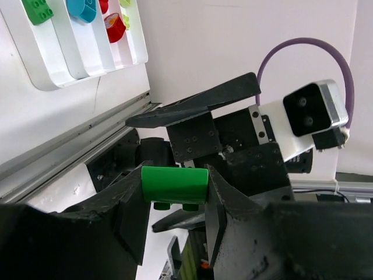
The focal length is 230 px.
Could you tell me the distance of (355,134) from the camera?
0.650m

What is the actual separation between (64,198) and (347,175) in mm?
779

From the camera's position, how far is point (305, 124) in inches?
8.07

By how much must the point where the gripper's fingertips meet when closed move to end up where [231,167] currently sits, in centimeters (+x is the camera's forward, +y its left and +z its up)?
(5.7, -4.7, -0.6)

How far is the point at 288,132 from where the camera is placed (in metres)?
0.219

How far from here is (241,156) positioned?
0.207 m

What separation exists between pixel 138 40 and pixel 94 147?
1.060ft

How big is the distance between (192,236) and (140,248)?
406.1 centimetres

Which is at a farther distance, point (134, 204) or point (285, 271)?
point (134, 204)

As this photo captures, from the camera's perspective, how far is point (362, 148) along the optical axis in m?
0.660

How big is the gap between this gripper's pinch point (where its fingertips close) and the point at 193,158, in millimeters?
75

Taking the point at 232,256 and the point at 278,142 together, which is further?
the point at 278,142

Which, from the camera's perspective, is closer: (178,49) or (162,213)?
(178,49)

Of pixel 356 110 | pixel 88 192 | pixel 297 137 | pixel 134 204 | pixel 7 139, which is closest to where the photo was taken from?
pixel 134 204

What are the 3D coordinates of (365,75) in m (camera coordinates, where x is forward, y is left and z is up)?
(0.586, -0.464, 0.172)

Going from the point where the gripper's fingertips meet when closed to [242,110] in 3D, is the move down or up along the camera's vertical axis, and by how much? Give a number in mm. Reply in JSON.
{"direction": "up", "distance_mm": 47}

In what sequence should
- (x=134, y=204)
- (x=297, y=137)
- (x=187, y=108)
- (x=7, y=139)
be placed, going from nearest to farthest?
(x=134, y=204)
(x=187, y=108)
(x=297, y=137)
(x=7, y=139)

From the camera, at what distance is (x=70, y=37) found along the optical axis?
387 millimetres

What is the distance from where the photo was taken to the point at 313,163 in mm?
711

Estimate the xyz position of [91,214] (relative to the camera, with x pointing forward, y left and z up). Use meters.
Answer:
(0.064, 0.027, -0.020)

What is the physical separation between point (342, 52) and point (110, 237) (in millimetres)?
694

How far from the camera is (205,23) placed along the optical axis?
0.636 meters

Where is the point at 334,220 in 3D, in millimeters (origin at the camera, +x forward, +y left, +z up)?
(32, -21, -11)

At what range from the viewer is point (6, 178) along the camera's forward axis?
31.9cm

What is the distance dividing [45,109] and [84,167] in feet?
0.419

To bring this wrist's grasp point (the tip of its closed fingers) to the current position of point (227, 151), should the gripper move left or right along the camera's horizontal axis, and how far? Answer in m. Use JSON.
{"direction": "right", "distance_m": 0.045}

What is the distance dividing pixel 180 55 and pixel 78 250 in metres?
0.707
